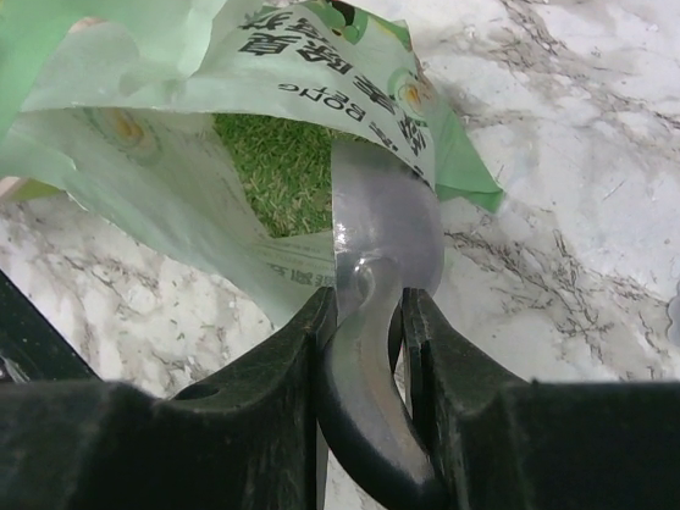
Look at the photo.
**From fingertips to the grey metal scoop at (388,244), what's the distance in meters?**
0.025 m

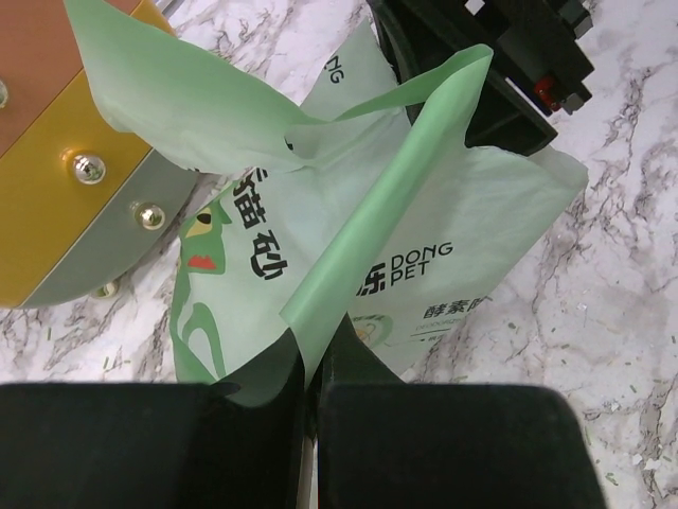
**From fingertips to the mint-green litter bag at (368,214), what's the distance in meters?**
0.056 m

